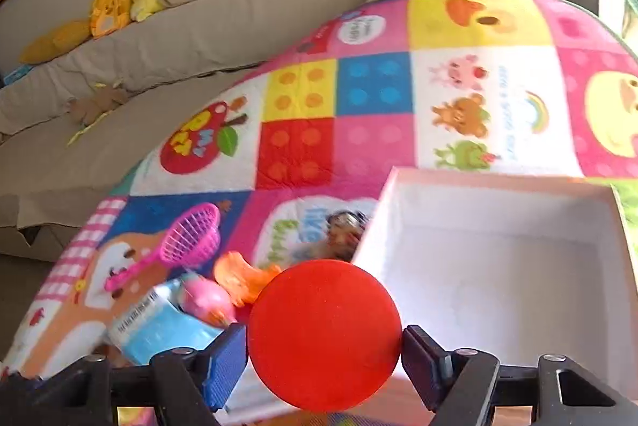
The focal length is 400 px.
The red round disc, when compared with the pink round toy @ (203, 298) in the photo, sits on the right.
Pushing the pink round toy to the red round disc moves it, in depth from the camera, closer
